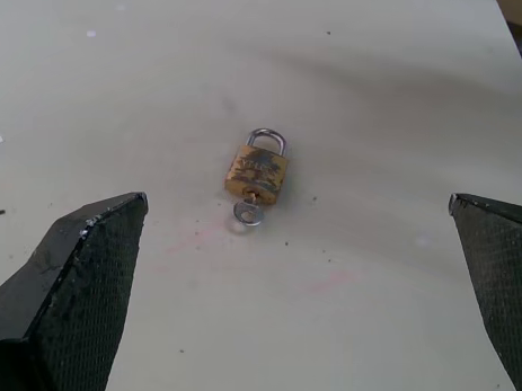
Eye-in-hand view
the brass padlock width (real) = 2.2 centimetres
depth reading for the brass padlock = 18.7 centimetres
